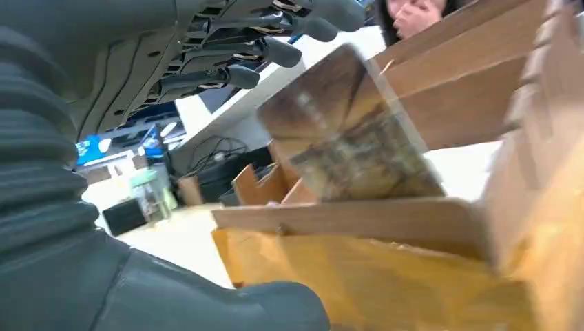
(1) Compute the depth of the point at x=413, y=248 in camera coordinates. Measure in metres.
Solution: approx. 0.098 metres
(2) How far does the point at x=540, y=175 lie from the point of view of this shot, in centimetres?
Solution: approx. 9.2 centimetres
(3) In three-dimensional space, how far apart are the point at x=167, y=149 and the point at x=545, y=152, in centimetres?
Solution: approx. 124.1 centimetres
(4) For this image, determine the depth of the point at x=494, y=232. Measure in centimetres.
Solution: approx. 7.4 centimetres
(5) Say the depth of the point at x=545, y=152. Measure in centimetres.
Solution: approx. 9.6 centimetres
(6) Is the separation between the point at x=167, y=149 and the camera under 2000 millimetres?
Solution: yes
